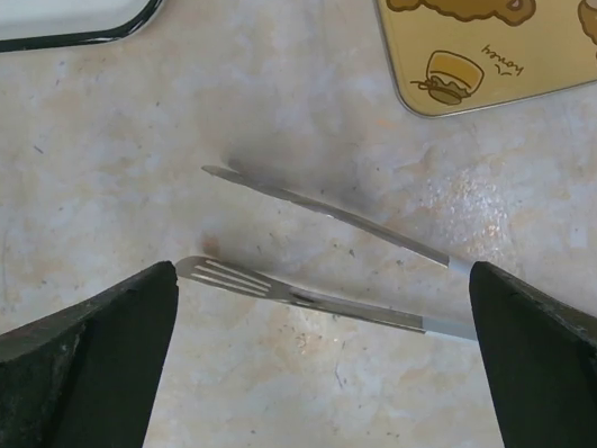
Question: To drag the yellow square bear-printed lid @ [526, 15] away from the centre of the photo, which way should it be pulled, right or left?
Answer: right

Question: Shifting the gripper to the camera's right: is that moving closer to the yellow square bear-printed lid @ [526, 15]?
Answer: yes

